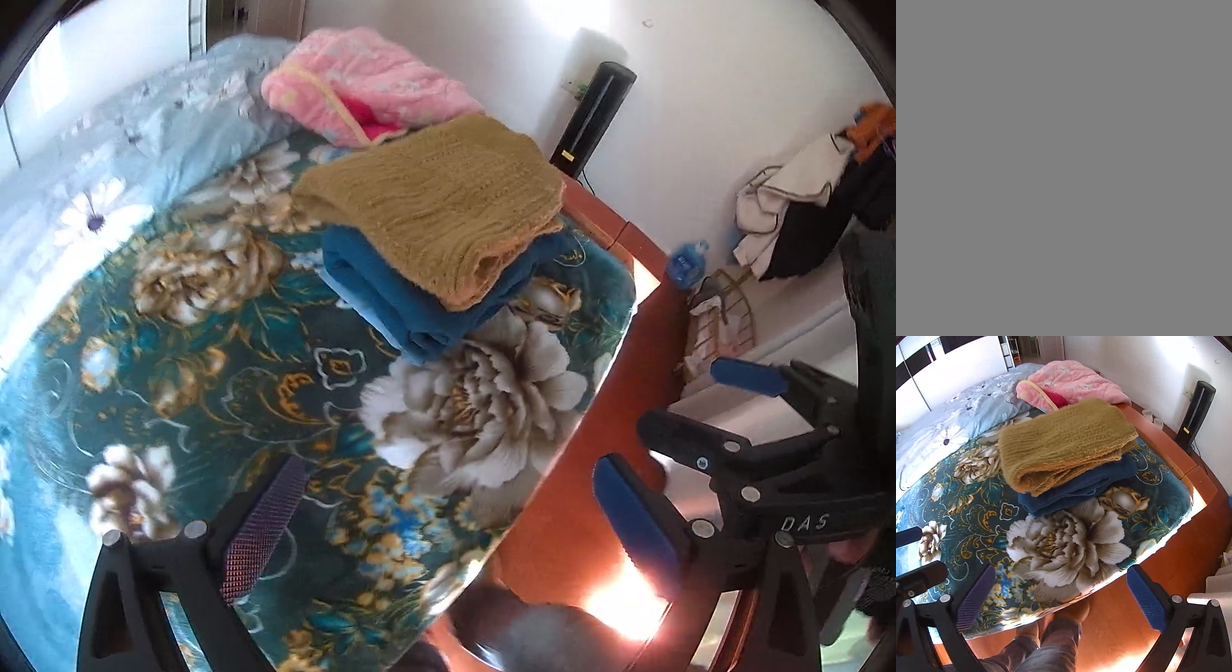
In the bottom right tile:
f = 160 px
The camera is separated from the blue garment near (1077, 488) by 274mm.
The picture puts the mustard sweater near (1067, 445) at a depth of 242mm.
Comparing how far pixel (942, 434) and pixel (986, 493) are from the camera, the farther is pixel (942, 434).
From where the picture was taken, pixel (1044, 429) is about 276mm away.
